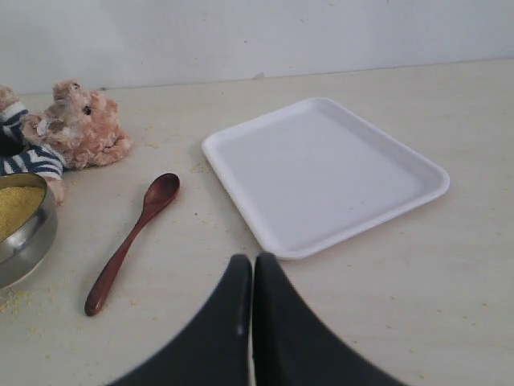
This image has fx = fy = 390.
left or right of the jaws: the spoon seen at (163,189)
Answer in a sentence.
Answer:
To reach the spoon seen at (163,189), the hand has to go left.
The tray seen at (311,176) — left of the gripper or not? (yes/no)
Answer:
No
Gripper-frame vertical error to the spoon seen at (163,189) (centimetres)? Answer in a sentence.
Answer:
For the arm to point straight at the spoon seen at (163,189), its up/down shift in the gripper frame is 10.2 cm down.
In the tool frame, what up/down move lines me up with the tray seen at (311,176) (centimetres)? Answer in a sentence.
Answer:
For the arm to point straight at the tray seen at (311,176), its up/down shift in the end effector's frame is 8.3 cm down.
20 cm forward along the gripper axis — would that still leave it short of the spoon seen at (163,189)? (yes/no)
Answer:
Yes
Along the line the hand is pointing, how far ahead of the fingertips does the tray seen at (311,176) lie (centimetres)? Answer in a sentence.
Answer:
The gripper's remaining advance to be level with the tray seen at (311,176) is 31.2 cm.
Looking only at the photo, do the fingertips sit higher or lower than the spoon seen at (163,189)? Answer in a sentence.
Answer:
In the photo, the fingertips appear lower than the spoon seen at (163,189).
